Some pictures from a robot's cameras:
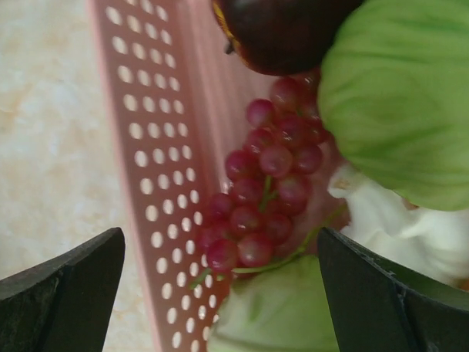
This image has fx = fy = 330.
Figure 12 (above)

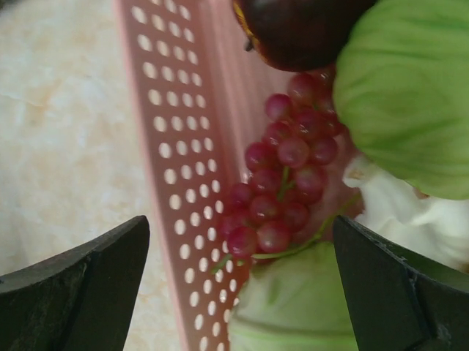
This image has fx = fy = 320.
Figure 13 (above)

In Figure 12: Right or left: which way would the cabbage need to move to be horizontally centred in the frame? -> left
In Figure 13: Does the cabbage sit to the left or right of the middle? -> right
